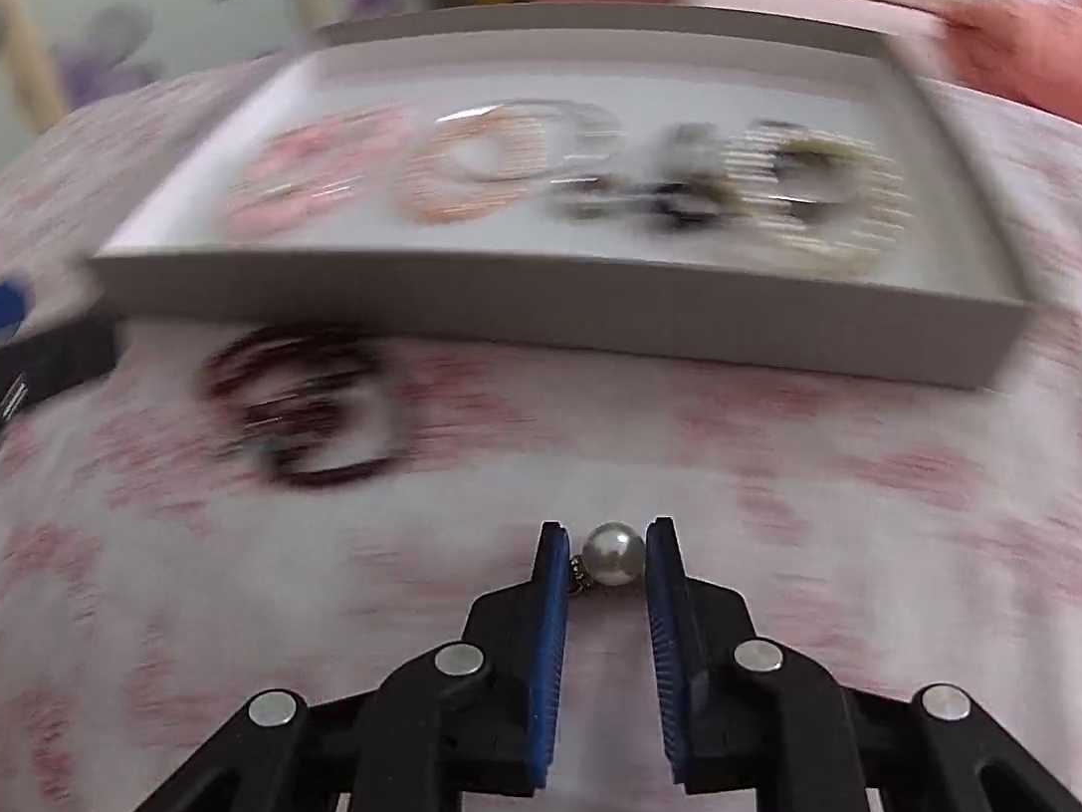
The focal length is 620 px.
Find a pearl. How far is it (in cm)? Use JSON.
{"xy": [611, 555], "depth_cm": 11.9}
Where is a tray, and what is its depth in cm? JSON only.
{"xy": [944, 308], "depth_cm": 13.2}
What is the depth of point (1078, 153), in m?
0.251
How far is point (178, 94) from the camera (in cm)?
34.6
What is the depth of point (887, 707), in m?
0.066
